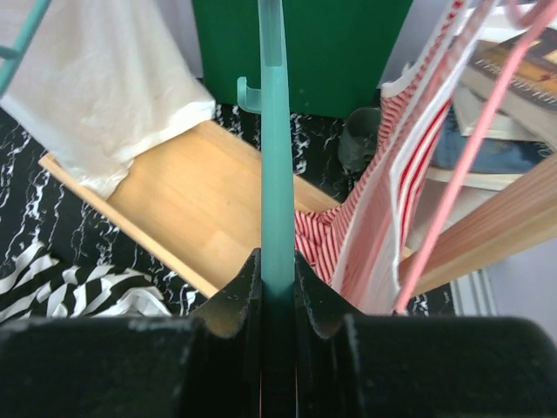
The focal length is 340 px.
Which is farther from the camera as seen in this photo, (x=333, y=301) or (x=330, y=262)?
(x=330, y=262)

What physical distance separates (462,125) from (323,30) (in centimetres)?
28.5

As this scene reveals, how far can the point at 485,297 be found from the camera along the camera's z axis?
56.8 centimetres

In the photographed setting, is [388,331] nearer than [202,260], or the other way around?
[388,331]

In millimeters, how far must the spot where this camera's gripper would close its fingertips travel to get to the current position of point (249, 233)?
424

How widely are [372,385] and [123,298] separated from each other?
1.578ft

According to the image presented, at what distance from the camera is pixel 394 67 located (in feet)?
2.191

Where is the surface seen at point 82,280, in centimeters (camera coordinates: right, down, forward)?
(-28.4, 9.7, 48.0)

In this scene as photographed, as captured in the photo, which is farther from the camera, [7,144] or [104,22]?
[7,144]

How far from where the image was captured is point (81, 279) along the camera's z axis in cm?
48.1

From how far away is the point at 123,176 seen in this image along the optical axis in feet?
1.903

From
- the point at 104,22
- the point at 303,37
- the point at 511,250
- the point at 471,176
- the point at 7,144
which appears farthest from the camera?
the point at 7,144

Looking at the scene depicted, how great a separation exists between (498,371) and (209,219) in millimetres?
563

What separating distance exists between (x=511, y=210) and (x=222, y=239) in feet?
1.448

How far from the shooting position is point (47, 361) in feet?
0.101

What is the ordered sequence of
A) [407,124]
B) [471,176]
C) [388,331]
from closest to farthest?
[388,331] < [407,124] < [471,176]

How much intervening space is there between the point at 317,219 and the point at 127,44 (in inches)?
14.43

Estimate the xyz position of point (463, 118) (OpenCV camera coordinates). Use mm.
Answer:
(182, -94, 338)

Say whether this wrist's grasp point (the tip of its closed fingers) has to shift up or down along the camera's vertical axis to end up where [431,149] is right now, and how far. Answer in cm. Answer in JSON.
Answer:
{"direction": "up", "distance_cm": 6.2}

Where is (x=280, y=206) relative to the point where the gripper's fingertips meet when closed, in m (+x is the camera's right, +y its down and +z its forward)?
(0.001, -0.021, -0.042)

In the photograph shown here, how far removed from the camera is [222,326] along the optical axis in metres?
0.068

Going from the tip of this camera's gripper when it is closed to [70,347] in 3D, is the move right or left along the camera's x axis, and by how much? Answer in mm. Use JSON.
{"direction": "left", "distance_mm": 18}

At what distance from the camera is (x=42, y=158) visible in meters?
0.548

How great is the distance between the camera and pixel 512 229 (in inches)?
6.94

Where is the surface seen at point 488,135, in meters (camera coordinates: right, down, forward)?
(0.207, -0.078, 0.339)

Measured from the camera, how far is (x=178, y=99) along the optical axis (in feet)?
1.871

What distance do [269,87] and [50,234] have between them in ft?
1.899
